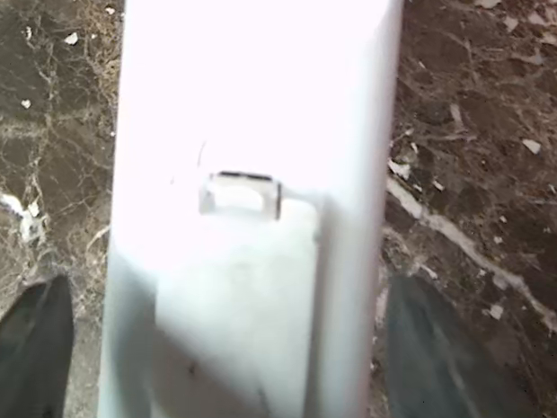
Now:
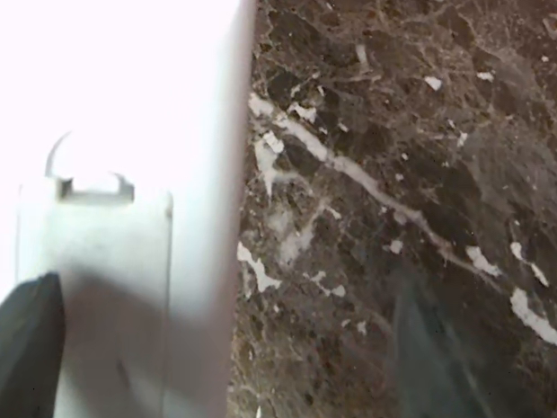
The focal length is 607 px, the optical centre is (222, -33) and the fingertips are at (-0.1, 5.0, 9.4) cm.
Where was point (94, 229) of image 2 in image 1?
[238, 246]
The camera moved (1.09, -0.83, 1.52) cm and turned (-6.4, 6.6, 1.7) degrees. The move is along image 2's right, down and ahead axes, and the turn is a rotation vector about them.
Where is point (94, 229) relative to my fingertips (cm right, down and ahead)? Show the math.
Same point in image 1: (238, 246)
Lens distortion: small
Without the rotation = (238, 246) rotated by (6.4, -6.6, -1.7) degrees = (176, 169)
Parallax in x = 176 - 94 = 82 px
Pixels from centre = 176 - 222 = -46 px
Depth = (focal length * move right - pixels from centre * move ahead) / parallax = (607 * 1.09 - (-46) * 1.52) / 82 = (661.63 - (-69.92)) / 82 = 731.55 / 82 = 8.9 cm
Right of the camera ~ -1.9 cm
Down from the camera ~ 3.6 cm
Offset = (right, down, depth) - fingertips = (-1.9, 3.6, 8.9) - (-0.1, 5.0, 9.4) = (-1.8, -1.4, -0.5) cm
Would the fingertips close on that exact spot? maybe
